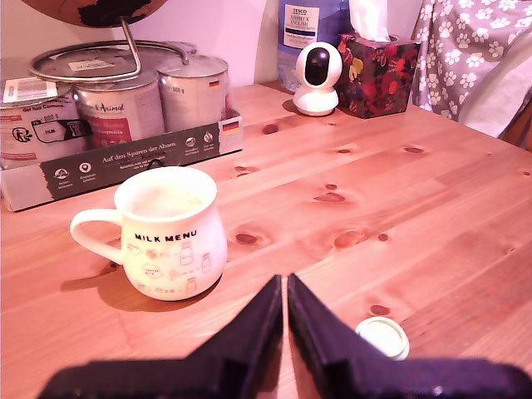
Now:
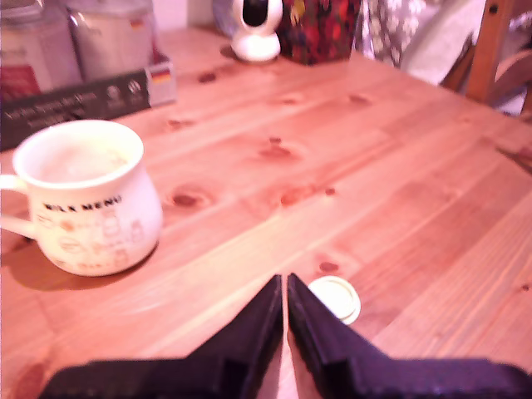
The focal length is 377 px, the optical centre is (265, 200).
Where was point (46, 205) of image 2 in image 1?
[136, 235]
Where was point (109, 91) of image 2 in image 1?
[187, 140]
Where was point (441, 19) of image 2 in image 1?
[500, 73]
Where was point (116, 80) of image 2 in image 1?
[194, 131]
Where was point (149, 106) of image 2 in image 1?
[219, 154]
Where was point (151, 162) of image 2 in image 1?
[219, 203]
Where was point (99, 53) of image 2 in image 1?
[181, 109]
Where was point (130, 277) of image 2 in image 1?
[196, 303]
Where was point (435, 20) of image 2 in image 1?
[493, 74]
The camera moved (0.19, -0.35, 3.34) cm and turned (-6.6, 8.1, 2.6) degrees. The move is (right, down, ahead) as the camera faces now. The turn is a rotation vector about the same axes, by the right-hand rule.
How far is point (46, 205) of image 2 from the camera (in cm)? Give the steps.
Match in image 1: (136, 235)
Lens distortion: small
Corrected for the turn = (136, 235) rotated by (6.6, -8.1, -2.6) degrees = (75, 200)
Shift in x = 75 - 46 = 29 px
Pixels from centre = 75 - 265 = -190 px
Depth = (focal length * move right - pixels from centre * move ahead) / shift = (377 * 0.19 - (-190) * 3.34) / 29 = (71.63 - (-634.6)) / 29 = 706.23 / 29 = 24.4 cm
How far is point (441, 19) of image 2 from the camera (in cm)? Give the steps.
Match in image 1: (500, 73)
Lens distortion: small
Corrected for the turn = (500, 73) rotated by (6.6, -8.1, -2.6) degrees = (434, 25)
Shift in x = 434 - 441 = -7 px, too small to triangulate
Depth by eye ≈ 67.7 cm
